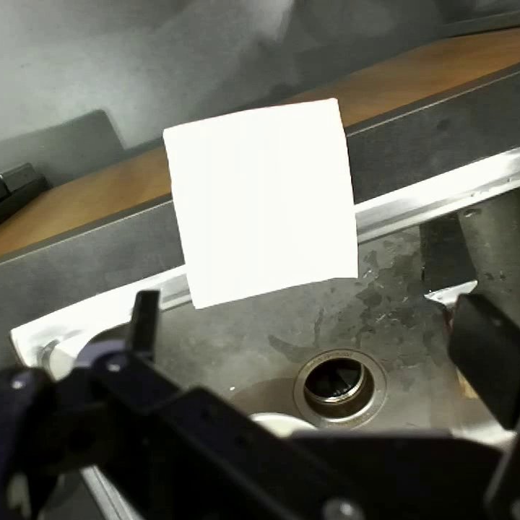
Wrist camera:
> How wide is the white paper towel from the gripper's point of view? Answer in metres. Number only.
0.142
